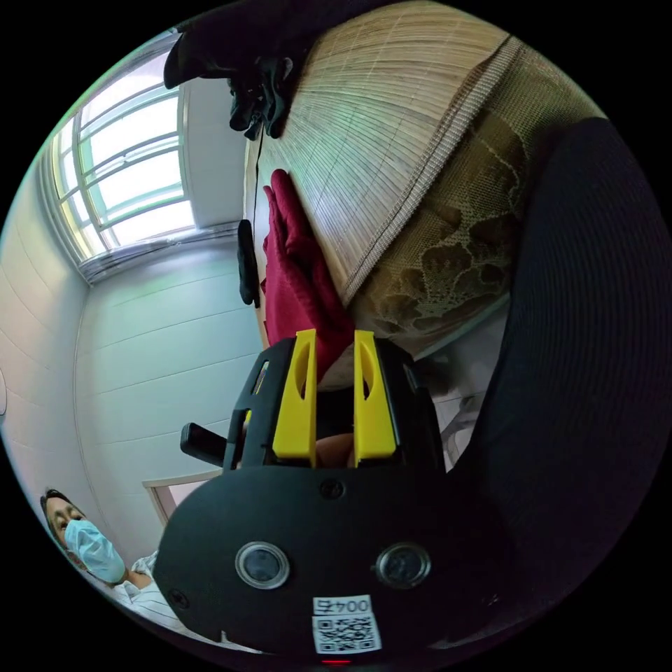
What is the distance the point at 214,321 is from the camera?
7.401 feet

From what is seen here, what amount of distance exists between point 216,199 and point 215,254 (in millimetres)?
957

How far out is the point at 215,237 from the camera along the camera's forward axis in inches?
98.12

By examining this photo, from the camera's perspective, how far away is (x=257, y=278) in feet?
3.908

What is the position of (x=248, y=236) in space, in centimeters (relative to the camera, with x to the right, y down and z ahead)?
(-62.9, -74.0, 119.5)

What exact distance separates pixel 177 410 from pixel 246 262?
1858 millimetres

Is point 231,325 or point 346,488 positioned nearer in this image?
point 346,488

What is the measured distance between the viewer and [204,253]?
2554 millimetres

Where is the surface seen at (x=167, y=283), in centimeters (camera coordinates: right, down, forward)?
(-249.8, -83.8, 216.6)

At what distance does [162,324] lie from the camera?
1.961 meters

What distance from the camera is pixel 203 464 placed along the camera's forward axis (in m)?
1.569

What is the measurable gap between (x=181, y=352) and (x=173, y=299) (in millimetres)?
829

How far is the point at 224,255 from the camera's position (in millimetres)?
2683

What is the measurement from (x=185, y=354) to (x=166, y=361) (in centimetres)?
27.5

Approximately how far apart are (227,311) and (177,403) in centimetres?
135.0

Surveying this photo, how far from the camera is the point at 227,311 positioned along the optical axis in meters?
2.378

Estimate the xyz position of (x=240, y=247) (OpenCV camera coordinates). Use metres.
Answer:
(-0.662, -0.643, 1.163)

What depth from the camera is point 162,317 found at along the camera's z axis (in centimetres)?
199.4

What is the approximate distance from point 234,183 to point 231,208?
0.483 meters

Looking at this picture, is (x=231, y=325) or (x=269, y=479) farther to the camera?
(x=231, y=325)
